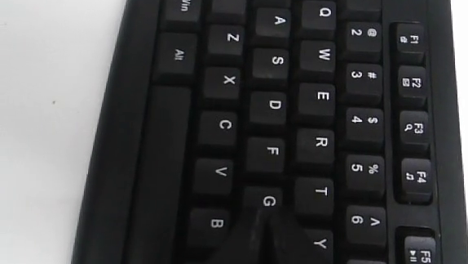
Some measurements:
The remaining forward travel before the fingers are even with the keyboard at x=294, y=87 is 0.06 metres.
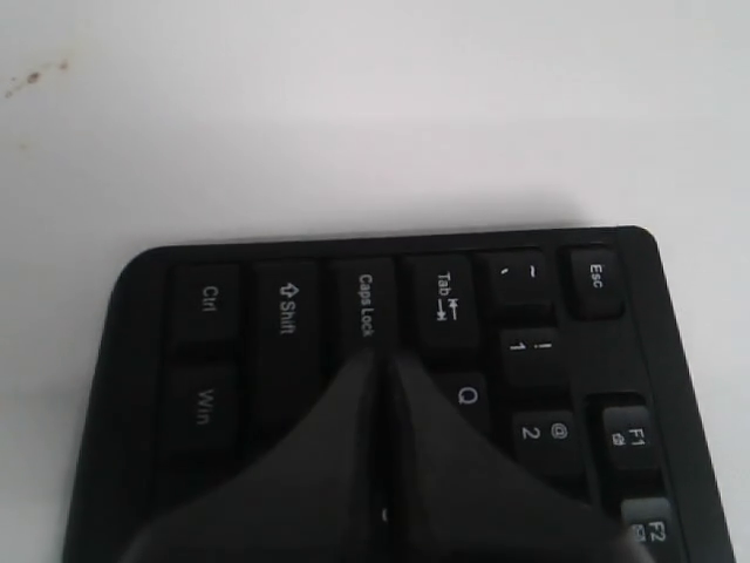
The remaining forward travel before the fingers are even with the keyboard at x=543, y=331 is 0.02 metres.
